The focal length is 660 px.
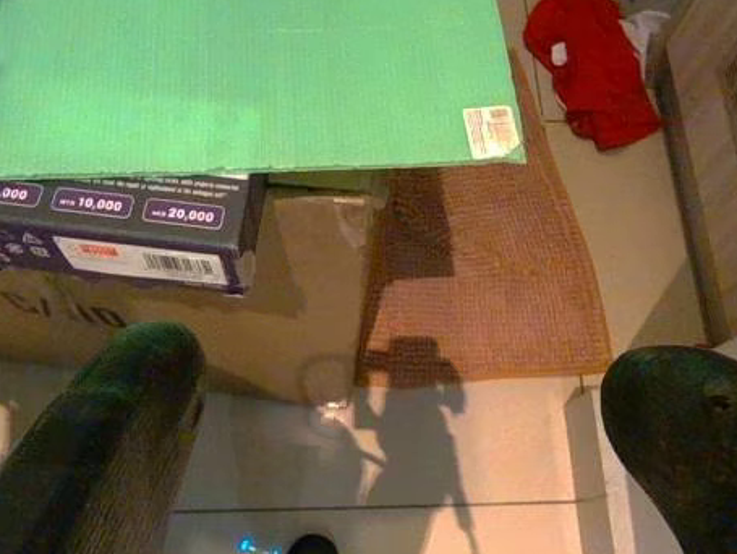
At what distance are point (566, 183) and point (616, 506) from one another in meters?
0.435

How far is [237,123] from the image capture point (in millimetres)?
297

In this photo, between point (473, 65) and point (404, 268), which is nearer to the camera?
point (473, 65)

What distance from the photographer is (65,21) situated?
0.317 metres

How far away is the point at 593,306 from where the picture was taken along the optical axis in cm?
81.9

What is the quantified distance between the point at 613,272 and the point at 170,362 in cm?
82.7

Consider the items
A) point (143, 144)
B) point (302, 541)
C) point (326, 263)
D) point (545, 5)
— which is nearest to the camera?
point (143, 144)

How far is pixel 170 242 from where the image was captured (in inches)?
11.05

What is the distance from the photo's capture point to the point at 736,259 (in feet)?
2.355

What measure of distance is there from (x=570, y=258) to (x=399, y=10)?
58.3 centimetres

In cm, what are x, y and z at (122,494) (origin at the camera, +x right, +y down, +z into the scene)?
(-2.6, 2.3, 6.7)

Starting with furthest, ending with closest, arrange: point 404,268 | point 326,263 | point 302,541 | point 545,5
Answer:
point 545,5 > point 404,268 > point 302,541 > point 326,263

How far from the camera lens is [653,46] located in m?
0.908

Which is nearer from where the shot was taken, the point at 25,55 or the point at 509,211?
the point at 25,55

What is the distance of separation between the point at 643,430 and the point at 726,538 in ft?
0.060

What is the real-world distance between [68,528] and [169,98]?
27.3 cm

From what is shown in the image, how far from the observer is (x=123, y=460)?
6.9 centimetres

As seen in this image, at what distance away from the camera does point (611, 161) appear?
92.2cm

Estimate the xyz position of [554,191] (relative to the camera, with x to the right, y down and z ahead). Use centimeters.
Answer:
(24.8, -11.1, 89.2)

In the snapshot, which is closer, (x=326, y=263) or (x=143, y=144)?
(x=143, y=144)

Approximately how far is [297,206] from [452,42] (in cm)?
11.1

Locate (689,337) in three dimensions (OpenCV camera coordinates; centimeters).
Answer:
(39.1, 7.6, 80.4)

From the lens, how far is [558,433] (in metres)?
0.767
